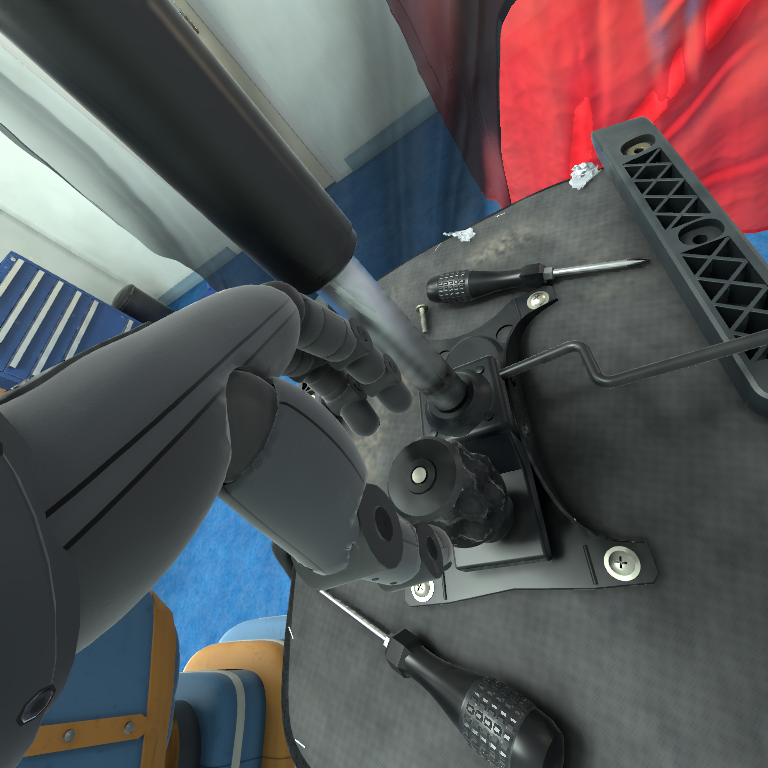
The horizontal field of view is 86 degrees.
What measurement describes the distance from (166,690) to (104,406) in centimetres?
51.8

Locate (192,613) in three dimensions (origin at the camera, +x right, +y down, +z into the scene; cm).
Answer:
(-72.5, 86.9, 155.6)

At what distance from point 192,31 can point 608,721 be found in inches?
13.13

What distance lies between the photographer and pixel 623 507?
9.47 inches

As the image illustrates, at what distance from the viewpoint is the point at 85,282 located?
291.4 centimetres

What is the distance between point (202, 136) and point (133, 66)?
0.074 feet

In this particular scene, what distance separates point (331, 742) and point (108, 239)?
3.391 m

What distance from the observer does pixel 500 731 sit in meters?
0.199

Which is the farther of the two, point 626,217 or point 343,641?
point 626,217

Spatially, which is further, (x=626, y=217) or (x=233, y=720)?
(x=233, y=720)

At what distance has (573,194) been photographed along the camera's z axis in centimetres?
36.9

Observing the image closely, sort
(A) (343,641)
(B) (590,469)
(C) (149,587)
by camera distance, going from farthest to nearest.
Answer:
(A) (343,641), (B) (590,469), (C) (149,587)

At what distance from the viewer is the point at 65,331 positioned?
2.245 meters

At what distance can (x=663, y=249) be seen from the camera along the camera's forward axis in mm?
272

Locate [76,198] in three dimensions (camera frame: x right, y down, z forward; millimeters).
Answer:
(-1925, -1161, 2573)

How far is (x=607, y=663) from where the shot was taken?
8.41 inches

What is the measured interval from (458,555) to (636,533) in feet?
0.336

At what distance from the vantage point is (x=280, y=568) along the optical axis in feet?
4.612

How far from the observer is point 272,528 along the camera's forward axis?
0.091m

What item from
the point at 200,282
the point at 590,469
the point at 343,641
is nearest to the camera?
the point at 590,469

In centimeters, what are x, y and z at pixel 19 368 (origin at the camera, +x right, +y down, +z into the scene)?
(-178.4, -7.6, 201.2)

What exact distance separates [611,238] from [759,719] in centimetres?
30.1

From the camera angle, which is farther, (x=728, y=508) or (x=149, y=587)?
(x=728, y=508)
